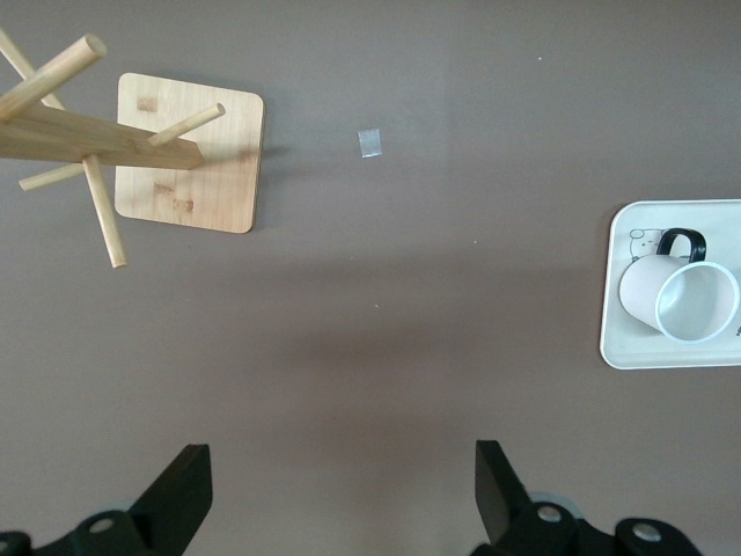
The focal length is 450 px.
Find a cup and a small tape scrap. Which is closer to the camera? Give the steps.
Cup: at (683, 298), depth ≈ 57.9 cm
Small tape scrap: at (368, 138), depth ≈ 52.5 cm
Depths: 52.5 < 57.9
Closer to the camera: small tape scrap
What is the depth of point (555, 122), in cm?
52.8
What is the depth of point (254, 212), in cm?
53.3
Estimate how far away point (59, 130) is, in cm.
26.8
